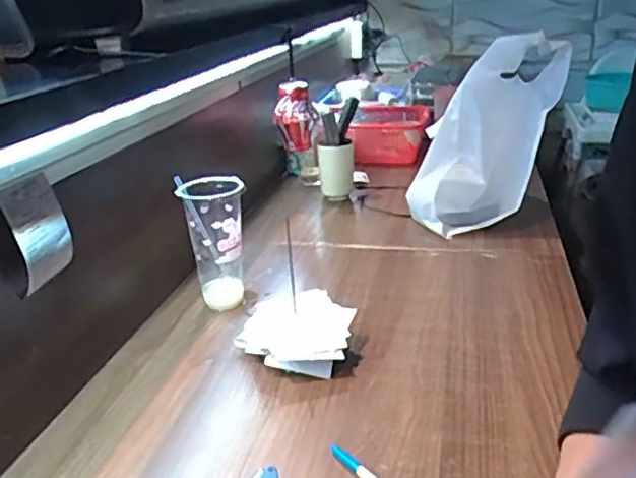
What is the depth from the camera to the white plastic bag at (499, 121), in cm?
114.3
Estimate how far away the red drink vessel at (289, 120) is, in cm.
128.8
